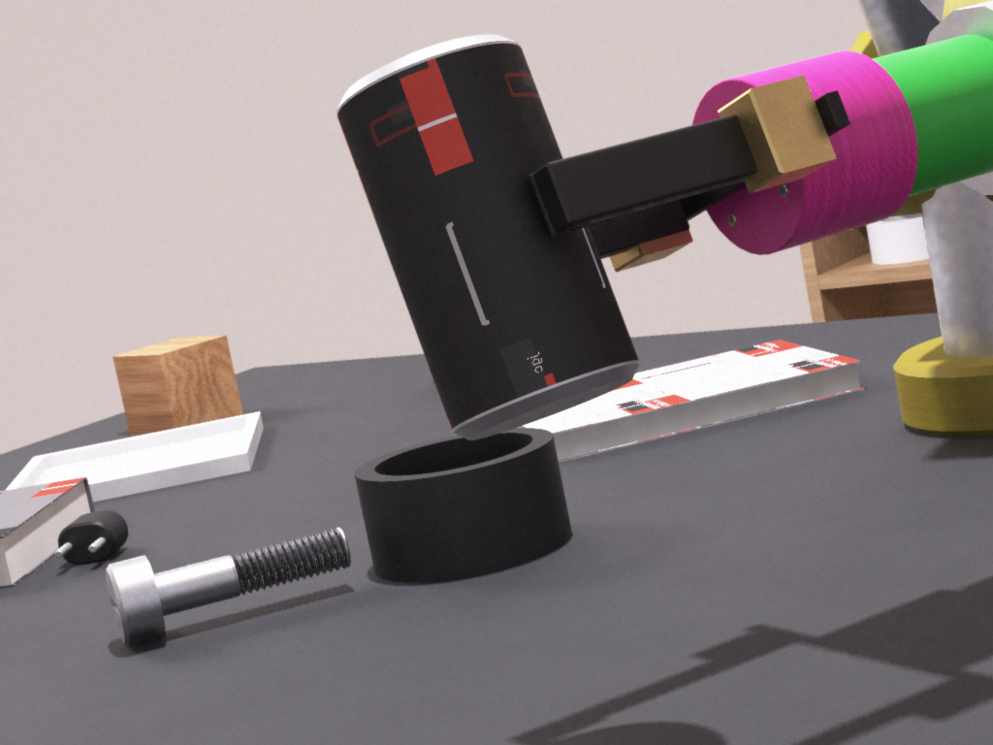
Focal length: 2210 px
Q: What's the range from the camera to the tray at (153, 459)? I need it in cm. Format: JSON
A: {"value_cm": 148}
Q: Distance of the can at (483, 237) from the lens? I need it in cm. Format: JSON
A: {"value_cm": 71}
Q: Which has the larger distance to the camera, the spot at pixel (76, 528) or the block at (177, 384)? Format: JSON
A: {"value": "block at (177, 384)"}
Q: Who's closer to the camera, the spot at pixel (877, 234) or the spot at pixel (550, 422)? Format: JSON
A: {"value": "spot at pixel (550, 422)"}
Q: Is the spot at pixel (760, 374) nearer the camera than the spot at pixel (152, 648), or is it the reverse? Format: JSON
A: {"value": "spot at pixel (152, 648)"}
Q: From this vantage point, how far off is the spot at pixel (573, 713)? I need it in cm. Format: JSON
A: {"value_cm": 78}
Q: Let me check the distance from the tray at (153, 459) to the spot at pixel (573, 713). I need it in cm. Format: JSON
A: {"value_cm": 75}
